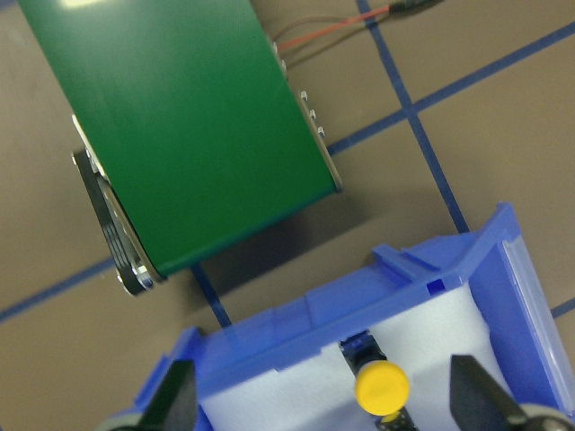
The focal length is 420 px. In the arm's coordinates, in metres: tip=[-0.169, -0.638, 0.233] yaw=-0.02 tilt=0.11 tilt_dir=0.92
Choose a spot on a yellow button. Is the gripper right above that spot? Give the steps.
Yellow button: pixel (382, 383)
Where the gripper would land: (289, 275)
Error right in the picture ~ 0.060 m
Error up in the picture ~ -0.065 m
Picture right, in the arm's axes = (cos(yaw), sin(yaw)) = (cos(-0.02), sin(-0.02)) = (1.000, -0.020)
Picture up, in the arm's axes = (-sin(yaw), cos(yaw)) = (0.020, 1.000)
Move = error right * picture right + error up * picture up = 0.060 * (1.000, -0.020) + (-0.065) * (0.020, 1.000) = (0.059, -0.066) m
New position = tip + move = (-0.169, -0.638) + (0.059, -0.066) = (-0.110, -0.704) m
Length of the move = sqrt(0.059**2 + (-0.066)**2) = 0.089 m
Lined up (within 0.02 m)? 0.089 >= 0.02, so no
